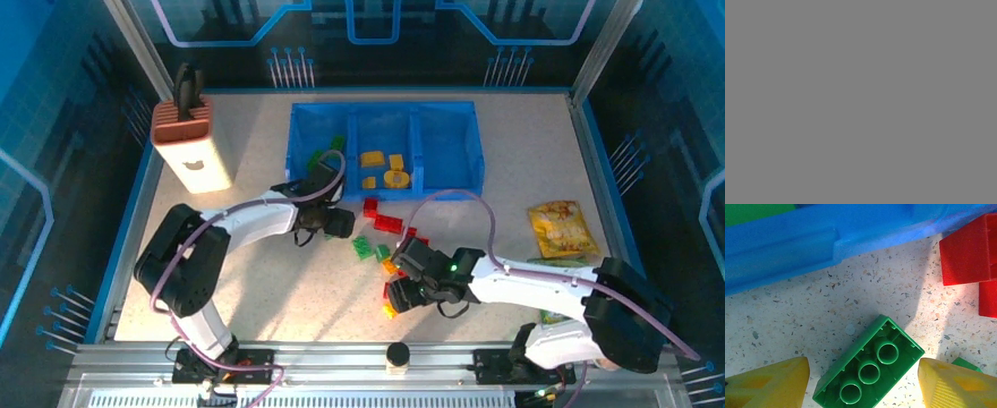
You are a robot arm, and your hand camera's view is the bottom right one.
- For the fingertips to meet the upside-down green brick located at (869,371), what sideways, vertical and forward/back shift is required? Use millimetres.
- 4 mm right, 13 mm down, 8 mm forward
